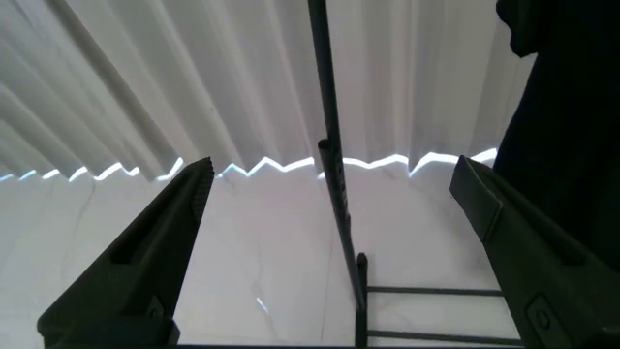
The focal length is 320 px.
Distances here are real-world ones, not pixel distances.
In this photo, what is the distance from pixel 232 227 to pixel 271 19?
81.2 centimetres

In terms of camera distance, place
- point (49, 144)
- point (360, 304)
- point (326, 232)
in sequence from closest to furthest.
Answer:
1. point (360, 304)
2. point (326, 232)
3. point (49, 144)

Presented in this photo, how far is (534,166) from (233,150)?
119.3 cm

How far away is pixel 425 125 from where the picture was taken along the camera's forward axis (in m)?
1.239

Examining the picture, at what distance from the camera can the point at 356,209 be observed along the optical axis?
1.292m

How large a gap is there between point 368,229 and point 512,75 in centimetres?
72.8

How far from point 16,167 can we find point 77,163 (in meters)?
0.408

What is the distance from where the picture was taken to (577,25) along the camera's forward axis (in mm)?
414

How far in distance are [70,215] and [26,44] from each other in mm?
789

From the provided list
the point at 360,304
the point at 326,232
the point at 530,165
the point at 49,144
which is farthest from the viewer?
the point at 49,144

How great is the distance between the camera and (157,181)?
1570mm

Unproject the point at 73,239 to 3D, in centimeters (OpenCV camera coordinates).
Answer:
(-107.0, 29.2, 143.3)

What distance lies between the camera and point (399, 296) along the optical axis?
1039 millimetres

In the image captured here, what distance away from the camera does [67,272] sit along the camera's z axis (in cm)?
132.4

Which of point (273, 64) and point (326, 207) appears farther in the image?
point (326, 207)

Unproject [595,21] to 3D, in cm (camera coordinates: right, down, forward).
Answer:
(36.9, -19.7, 39.5)

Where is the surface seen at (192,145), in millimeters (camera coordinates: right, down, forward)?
(-536, -144, 1483)

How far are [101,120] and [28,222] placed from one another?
0.693 metres

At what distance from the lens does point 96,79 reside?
1.185 m

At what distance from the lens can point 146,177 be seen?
1571 millimetres

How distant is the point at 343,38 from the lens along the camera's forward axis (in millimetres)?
995

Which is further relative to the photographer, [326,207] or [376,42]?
[326,207]
